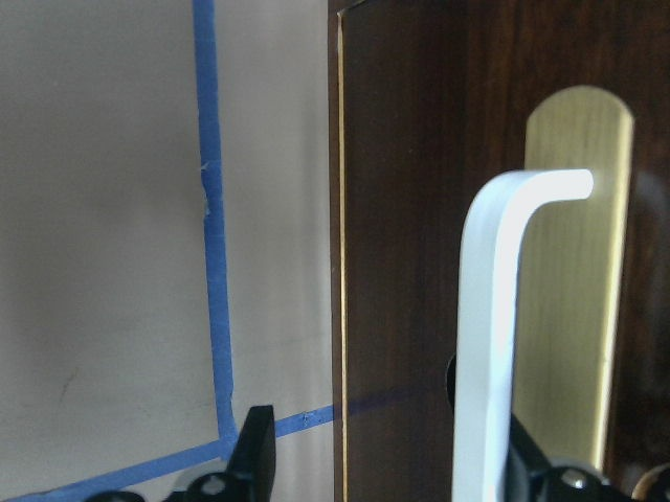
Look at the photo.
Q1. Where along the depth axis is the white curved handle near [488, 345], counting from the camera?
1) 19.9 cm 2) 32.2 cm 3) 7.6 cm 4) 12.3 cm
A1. 4

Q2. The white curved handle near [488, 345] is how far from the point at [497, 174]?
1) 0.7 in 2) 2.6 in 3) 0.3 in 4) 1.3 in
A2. 2

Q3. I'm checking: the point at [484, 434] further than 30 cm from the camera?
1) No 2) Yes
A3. 1

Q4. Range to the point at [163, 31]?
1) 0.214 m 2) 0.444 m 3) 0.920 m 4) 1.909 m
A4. 1

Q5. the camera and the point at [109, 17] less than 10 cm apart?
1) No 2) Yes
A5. 1

